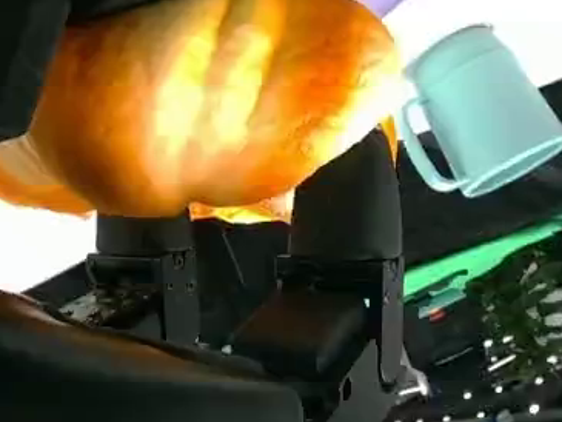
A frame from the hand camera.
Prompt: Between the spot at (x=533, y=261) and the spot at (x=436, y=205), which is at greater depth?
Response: The spot at (x=533, y=261).

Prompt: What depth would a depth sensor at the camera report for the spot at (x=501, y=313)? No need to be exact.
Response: Around 4.2m.

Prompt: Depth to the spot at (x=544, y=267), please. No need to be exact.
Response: Around 4.1m.

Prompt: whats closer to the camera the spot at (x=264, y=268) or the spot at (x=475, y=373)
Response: The spot at (x=264, y=268).

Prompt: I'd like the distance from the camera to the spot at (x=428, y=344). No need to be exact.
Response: Around 3.2m.

